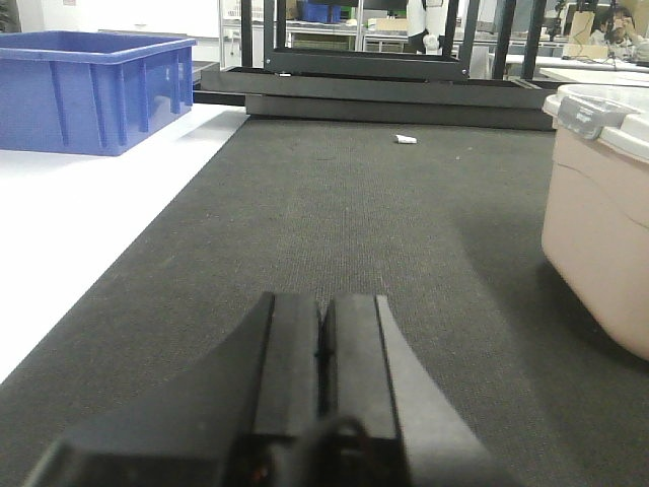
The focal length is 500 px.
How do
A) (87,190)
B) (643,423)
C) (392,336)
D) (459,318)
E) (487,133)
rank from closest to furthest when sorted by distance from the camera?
(392,336) < (643,423) < (459,318) < (87,190) < (487,133)

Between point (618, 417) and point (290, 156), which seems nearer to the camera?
point (618, 417)

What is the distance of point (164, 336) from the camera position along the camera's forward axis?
0.345m

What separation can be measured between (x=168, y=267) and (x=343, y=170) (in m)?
0.359

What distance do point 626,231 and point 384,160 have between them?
1.610ft

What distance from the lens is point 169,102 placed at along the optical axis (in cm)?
97.2

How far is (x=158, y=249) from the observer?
0.475 metres

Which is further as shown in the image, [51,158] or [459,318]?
[51,158]

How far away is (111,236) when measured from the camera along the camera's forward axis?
50.4cm

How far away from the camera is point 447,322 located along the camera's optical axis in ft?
1.224

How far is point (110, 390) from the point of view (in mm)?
295

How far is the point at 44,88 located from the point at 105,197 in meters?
0.255

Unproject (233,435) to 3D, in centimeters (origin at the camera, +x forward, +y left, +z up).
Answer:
(6.3, 1.0, -2.7)

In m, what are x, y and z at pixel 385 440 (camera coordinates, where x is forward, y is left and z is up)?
(0.069, -0.010, -0.030)

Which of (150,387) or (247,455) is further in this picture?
(150,387)

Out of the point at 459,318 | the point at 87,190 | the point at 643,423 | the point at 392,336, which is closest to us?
the point at 392,336

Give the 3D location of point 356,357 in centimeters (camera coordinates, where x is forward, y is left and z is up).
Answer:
(8.9, -0.8, -2.4)

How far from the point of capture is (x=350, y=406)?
7.6 cm

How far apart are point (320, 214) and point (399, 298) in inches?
7.45

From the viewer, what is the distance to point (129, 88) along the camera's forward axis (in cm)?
80.2

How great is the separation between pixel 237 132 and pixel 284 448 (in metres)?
0.921

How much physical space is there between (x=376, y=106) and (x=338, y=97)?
8.2 centimetres

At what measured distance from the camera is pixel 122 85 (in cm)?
77.1
